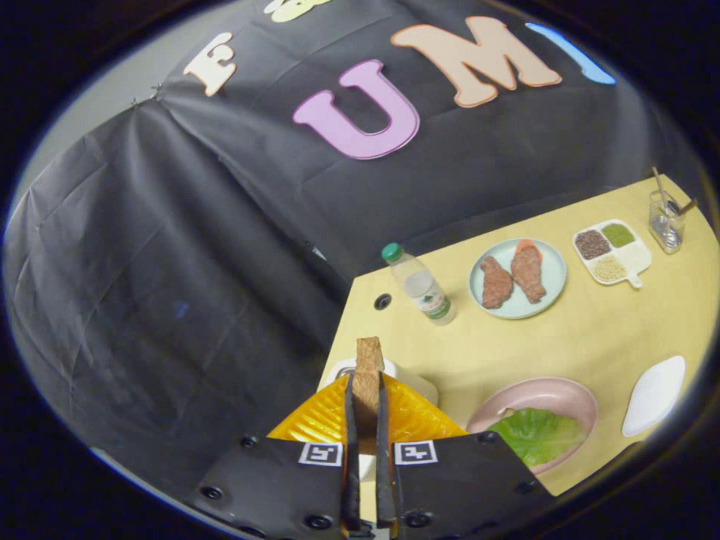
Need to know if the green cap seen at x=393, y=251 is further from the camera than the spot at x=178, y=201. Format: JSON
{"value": false}

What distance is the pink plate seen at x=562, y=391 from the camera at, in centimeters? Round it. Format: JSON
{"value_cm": 21}

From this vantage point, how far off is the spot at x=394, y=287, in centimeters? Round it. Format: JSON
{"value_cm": 67}

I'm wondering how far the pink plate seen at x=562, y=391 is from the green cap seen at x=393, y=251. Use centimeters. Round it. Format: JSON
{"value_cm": 37}

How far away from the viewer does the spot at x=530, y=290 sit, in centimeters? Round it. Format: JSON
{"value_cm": 38}

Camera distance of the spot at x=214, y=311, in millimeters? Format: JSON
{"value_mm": 653}

